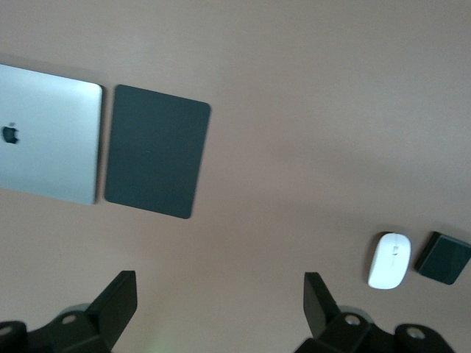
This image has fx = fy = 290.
**What's the sideways correction so the jaws line up with the white mouse at (x=390, y=265)? Roughly is fine. Reply in plain English.**
279 millimeters to the right, roughly.

**How far away from the viewer does the white mouse at (x=390, y=265) sit? Roughly is fine. Reply in plain English.**
Depth: 500 millimeters.

